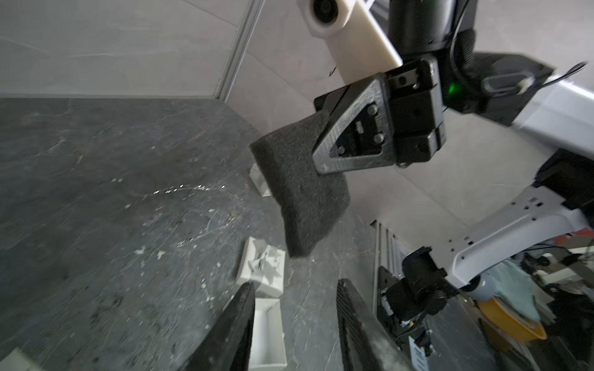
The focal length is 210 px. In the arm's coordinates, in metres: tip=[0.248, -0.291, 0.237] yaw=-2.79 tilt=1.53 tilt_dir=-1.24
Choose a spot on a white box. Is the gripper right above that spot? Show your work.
White box: pixel (263, 259)
Where the gripper would land: below the image
Error right in the image ~ 0.041 m
Error up in the image ~ 0.177 m
Image right, in the arm's axes = (cos(yaw), sin(yaw)) = (cos(-2.79), sin(-2.79)) = (-0.939, -0.344)
Image up, in the arm's axes = (-sin(yaw), cos(yaw)) = (0.344, -0.939)
Move = error right * image right + error up * image up = 0.041 * (-0.939, -0.344) + 0.177 * (0.344, -0.939) = (0.022, -0.180) m
Goal = tip + move = (0.248, -0.291) + (0.022, -0.180) = (0.270, -0.471) m
Length of the move = sqrt(0.022**2 + (-0.180)**2) = 0.181 m
Lined up (within 0.02 m)? 0.181 >= 0.02, so no
